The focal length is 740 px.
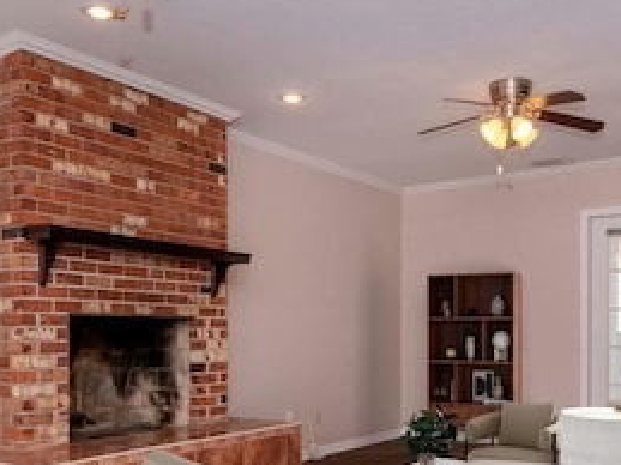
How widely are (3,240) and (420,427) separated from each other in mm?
2387

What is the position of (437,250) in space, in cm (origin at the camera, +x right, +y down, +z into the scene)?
(126, 21, 745)

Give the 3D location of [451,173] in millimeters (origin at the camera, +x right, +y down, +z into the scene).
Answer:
(1318, -512, 7088)

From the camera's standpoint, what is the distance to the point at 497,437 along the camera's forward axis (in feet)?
15.0

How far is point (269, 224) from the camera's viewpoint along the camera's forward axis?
5.97 meters

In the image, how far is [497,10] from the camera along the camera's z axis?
142 inches

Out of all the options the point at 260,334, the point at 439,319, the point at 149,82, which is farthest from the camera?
the point at 439,319

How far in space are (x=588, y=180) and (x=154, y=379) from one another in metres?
4.14

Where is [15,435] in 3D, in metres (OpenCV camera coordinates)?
(-1.57, 1.08, 3.82)

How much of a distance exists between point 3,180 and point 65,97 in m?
0.58

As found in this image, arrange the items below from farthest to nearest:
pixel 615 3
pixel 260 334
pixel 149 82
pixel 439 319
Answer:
pixel 439 319, pixel 260 334, pixel 149 82, pixel 615 3

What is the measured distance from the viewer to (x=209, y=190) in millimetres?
5127

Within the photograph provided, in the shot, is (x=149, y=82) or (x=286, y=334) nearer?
(x=149, y=82)

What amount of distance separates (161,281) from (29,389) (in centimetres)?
112

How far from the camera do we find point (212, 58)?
14.0ft

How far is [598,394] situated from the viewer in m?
6.45

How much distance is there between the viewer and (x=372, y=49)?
13.4 ft

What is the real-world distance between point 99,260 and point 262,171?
6.48 ft

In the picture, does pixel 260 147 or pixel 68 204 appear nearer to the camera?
pixel 68 204

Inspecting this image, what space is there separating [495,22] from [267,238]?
2727 millimetres

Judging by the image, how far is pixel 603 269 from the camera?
21.5 ft

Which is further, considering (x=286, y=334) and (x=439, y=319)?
(x=439, y=319)

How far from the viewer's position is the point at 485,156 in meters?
6.48
